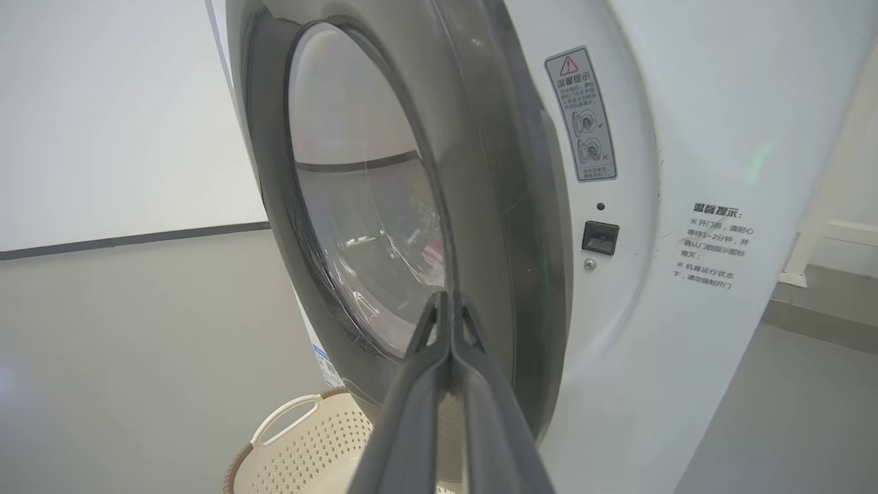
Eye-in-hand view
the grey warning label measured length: 3.0 in.
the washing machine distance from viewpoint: 8.2 in.
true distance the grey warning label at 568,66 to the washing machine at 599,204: 3.3 in.
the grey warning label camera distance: 7.4 in.
